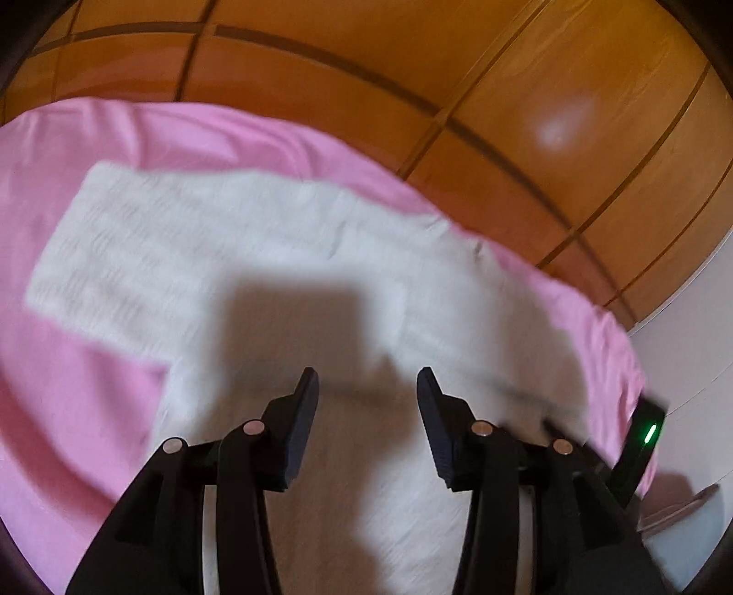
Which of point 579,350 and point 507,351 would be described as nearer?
point 507,351

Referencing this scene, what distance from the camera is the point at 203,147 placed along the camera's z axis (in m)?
0.230

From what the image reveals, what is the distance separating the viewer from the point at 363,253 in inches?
8.19

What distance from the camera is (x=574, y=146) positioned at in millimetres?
317

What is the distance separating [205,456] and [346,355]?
10.1cm

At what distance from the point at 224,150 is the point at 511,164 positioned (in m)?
0.416

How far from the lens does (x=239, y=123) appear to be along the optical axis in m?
0.274

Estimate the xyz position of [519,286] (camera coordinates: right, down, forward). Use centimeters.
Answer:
(22.3, -3.1, 36.0)

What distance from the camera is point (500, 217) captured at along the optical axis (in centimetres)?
45.4

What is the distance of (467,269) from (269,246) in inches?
8.09

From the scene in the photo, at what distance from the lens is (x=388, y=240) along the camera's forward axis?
23.5cm

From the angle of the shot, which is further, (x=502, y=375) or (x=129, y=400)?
(x=502, y=375)

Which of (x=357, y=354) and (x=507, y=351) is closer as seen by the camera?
(x=357, y=354)

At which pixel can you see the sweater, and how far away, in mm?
(206, 256), 146 mm

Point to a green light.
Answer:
(651, 432)

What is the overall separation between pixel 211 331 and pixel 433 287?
0.554ft

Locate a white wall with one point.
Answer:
(687, 320)

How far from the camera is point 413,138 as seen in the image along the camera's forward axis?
0.357m

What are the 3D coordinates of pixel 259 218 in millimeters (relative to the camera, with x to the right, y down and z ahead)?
(-74, -63, 182)

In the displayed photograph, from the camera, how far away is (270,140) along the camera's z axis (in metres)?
0.282
